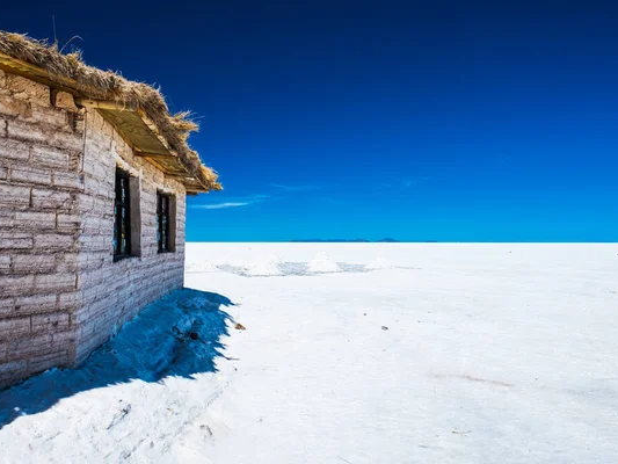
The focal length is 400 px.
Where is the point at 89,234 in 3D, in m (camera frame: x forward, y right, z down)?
(4.71, -2.61, 0.03)

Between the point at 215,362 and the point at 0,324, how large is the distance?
10.0ft

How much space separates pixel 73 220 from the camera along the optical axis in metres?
4.39

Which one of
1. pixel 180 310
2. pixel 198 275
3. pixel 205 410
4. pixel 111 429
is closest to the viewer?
pixel 111 429

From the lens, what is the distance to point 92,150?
4700 mm

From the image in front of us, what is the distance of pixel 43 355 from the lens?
4122 millimetres

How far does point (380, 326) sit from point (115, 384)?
20.4 feet

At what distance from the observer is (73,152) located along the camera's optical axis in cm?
438

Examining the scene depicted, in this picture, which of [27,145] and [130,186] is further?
[130,186]

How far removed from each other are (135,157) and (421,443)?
5773 millimetres

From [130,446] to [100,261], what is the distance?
2.38 m

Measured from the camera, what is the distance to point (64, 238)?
4319 millimetres

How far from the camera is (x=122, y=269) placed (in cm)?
601

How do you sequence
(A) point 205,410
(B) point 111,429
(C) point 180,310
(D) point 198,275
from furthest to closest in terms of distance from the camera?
(D) point 198,275
(C) point 180,310
(A) point 205,410
(B) point 111,429

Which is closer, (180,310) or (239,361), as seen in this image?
(239,361)

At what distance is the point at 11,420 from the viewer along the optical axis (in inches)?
131

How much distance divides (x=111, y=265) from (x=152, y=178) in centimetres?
265

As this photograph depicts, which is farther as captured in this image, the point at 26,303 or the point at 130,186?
the point at 130,186

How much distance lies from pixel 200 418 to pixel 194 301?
5251mm

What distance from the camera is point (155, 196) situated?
8070mm

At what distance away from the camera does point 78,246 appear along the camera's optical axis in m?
4.41

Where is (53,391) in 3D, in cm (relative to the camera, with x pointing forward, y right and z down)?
(384, -248, 155)

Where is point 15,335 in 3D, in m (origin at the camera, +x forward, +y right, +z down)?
(3.91, -2.91, 1.03)
